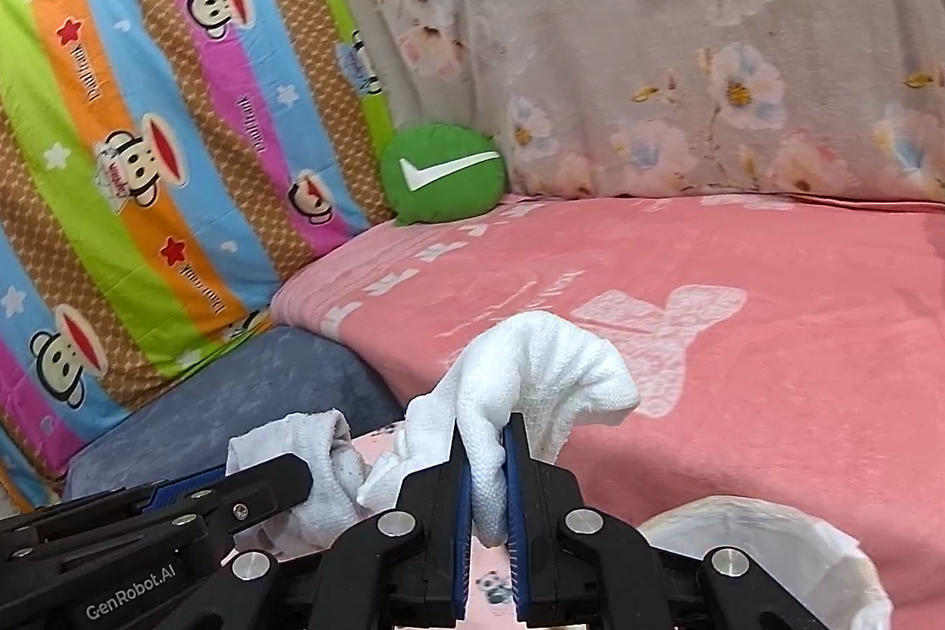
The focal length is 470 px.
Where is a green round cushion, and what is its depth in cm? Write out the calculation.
Pixel: (443, 172)
Edge pixels: (381, 180), (503, 165)
Size in pixels = sqrt((503 - 381)^2 + (180 - 165)^2) = 123 px
Real size ≈ 34.8 cm
Depth = focal length * real size / size in pixels = 470 * 34.8 / 123 = 133.0 cm
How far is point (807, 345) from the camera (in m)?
0.438
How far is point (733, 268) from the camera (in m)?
0.625
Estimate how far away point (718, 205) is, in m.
0.851
